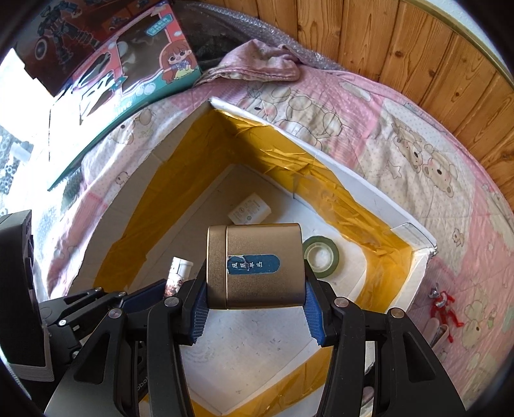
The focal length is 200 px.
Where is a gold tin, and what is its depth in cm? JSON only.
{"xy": [257, 265], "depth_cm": 9.9}
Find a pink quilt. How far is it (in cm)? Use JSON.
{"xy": [418, 154], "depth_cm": 23.9}
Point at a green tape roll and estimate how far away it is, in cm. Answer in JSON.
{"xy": [322, 257], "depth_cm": 22.0}
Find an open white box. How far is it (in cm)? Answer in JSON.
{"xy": [370, 191], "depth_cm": 11.9}
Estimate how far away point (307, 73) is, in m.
0.316
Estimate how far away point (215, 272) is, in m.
0.099
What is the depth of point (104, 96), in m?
0.281
